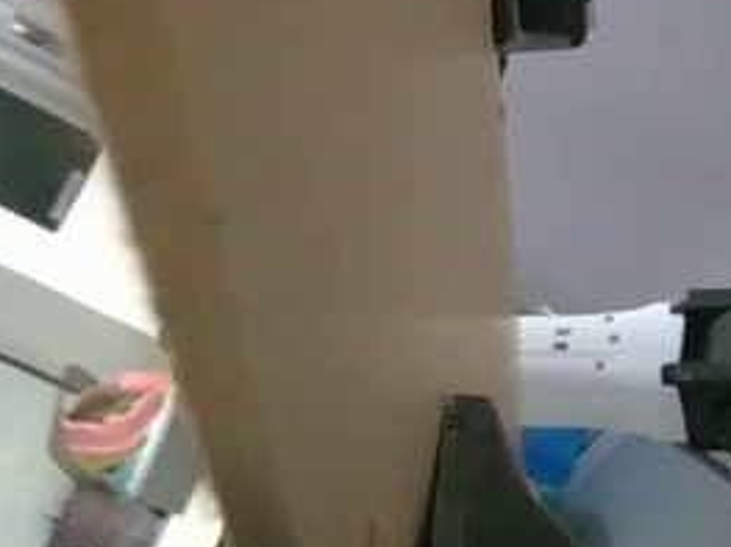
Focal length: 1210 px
From the camera's point of view, is point (45, 129) more than 260 cm away?
No
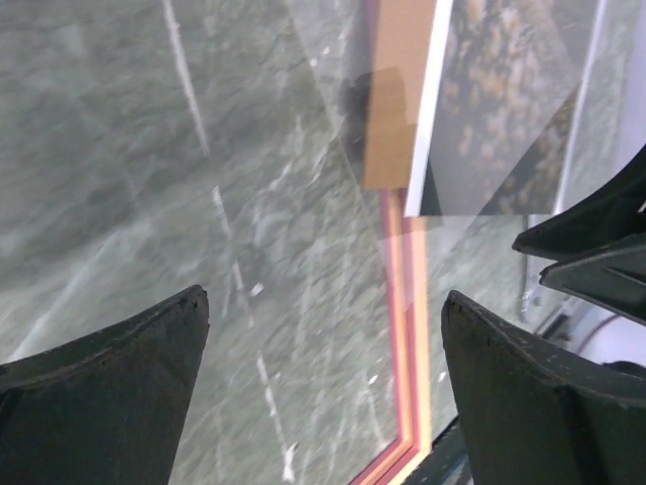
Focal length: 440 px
From the camera's point of view, is point (364, 328) more than 16 cm away?
Yes
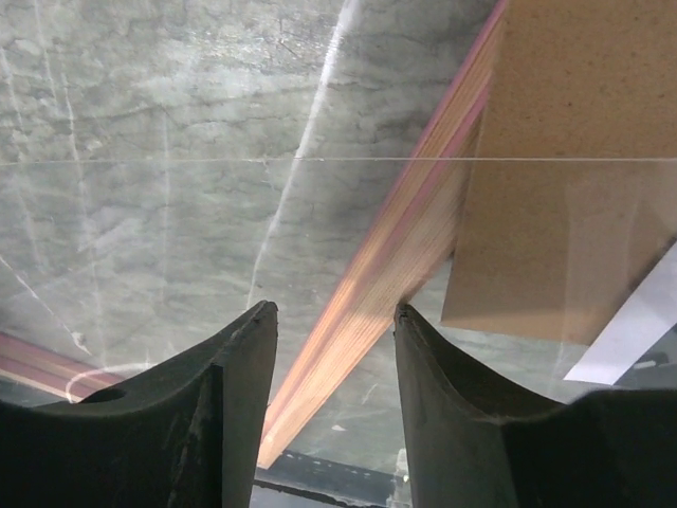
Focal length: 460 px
From the camera's point of view, is point (381, 271) more than 40 cm away?
No
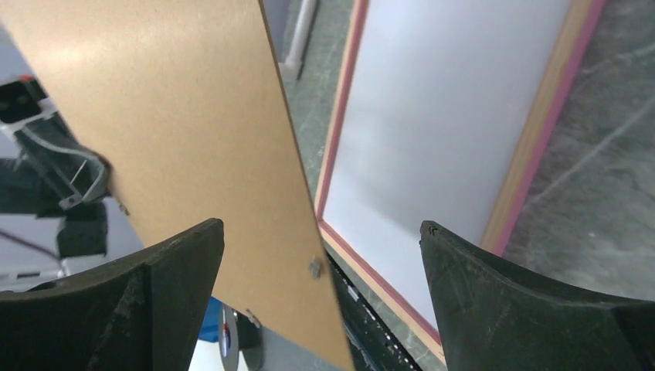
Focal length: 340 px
From the camera's point of view, is point (19, 79) more than 23 cm away?
Yes
